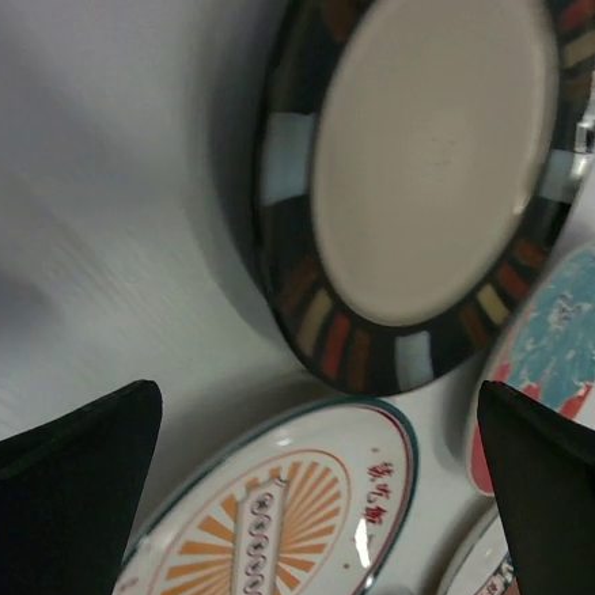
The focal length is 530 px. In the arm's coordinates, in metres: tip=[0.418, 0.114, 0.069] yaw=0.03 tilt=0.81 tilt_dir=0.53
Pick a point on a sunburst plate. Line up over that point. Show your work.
Sunburst plate: at (260, 544)
Where the gripper would land: (195, 309)
Gap right in the picture ~ 0.013 m
Gap up in the picture ~ -0.139 m
Picture right, in the arm's axes = (cos(yaw), sin(yaw)) = (cos(0.03), sin(0.03)) = (1.000, 0.030)
Picture up, in the arm's axes = (-sin(yaw), cos(yaw)) = (-0.030, 1.000)
Move = gap right * picture right + gap up * picture up = 0.013 * (1.000, 0.030) + (-0.139) * (-0.030, 1.000) = (0.017, -0.139) m
Target = tip + move = (0.418, 0.114) + (0.017, -0.139) = (0.435, -0.025) m
Length of the move = sqrt(0.017**2 + (-0.139)**2) = 0.140 m
Lined up before the move (within 0.02 m)? 0.140 >= 0.02, so no
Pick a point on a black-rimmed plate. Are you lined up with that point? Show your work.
Black-rimmed plate: at (438, 163)
Where the gripper would land: (195, 309)
Gap right in the picture ~ 0.131 m
Gap up in the picture ~ 0.032 m
Picture right, in the arm's axes = (cos(yaw), sin(yaw)) = (cos(0.03), sin(0.03)) = (1.000, 0.030)
Picture up, in the arm's axes = (-sin(yaw), cos(yaw)) = (-0.030, 1.000)
Move = gap right * picture right + gap up * picture up = 0.131 * (1.000, 0.030) + 0.032 * (-0.030, 1.000) = (0.130, 0.036) m
Target = tip + move = (0.418, 0.114) + (0.130, 0.036) = (0.548, 0.150) m
Length of the move = sqrt(0.130**2 + 0.036**2) = 0.135 m
Lined up (within 0.02 m)? 0.135 >= 0.02, so no
